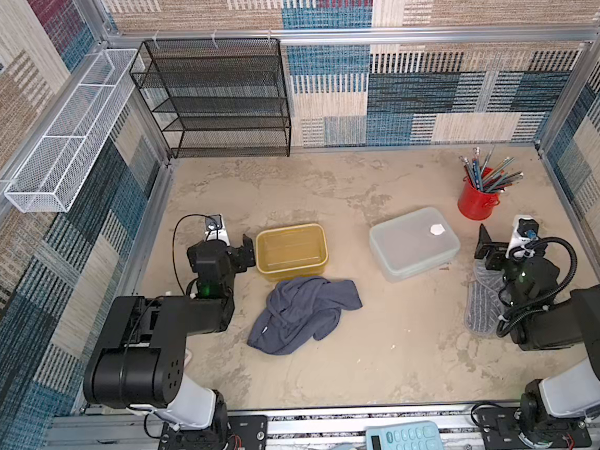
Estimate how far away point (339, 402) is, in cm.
78.5
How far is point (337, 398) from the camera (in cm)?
79.4
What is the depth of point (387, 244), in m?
0.95
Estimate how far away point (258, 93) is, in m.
1.12
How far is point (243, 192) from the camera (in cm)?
113.7
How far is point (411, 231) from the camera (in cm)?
95.5
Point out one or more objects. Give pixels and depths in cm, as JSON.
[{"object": "black mesh shelf rack", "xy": [203, 97], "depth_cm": 111.3}, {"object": "dark blue cloth", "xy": [294, 311], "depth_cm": 86.1}]
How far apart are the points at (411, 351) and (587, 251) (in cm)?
57.5
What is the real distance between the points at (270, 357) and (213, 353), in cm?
12.7
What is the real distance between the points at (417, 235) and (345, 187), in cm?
27.6
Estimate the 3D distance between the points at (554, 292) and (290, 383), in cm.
53.9
